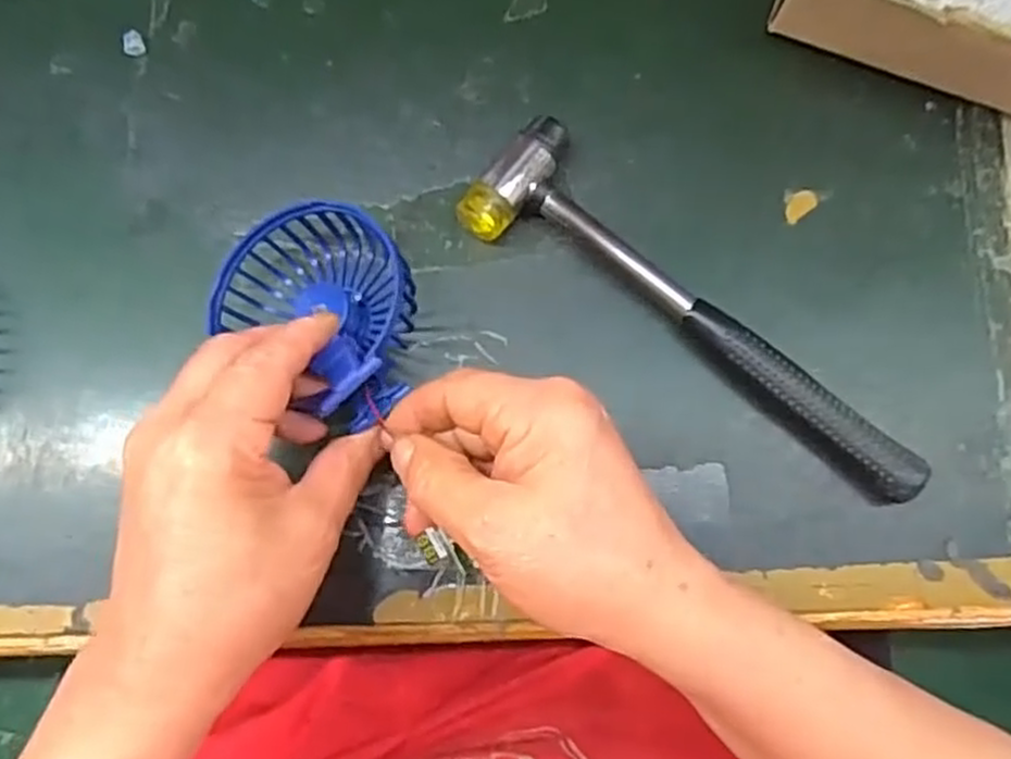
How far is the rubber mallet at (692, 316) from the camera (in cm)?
36.4
